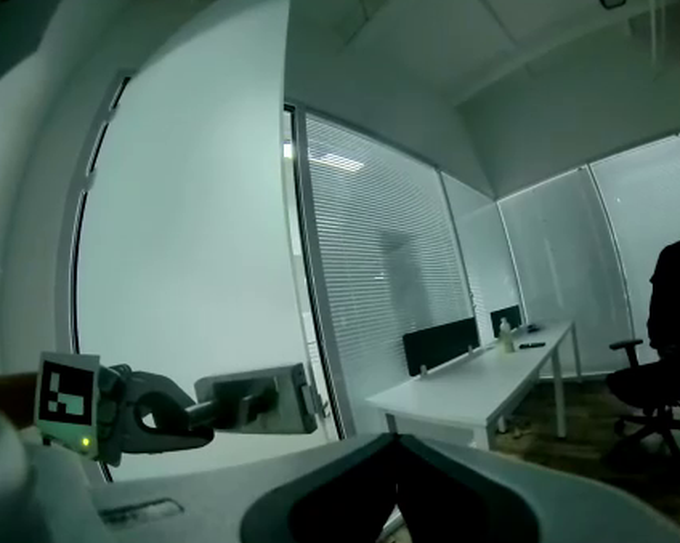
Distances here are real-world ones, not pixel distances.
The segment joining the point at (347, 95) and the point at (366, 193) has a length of 0.78 m.
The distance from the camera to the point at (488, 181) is 2.46 m.
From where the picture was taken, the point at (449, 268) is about 1.59 m away.
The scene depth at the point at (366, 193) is 1.36 m.
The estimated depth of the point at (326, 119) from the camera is 1.36 m.
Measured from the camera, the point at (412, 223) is 1.51 m away.
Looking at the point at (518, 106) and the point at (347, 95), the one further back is the point at (518, 106).
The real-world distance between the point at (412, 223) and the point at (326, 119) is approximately 0.82 m.
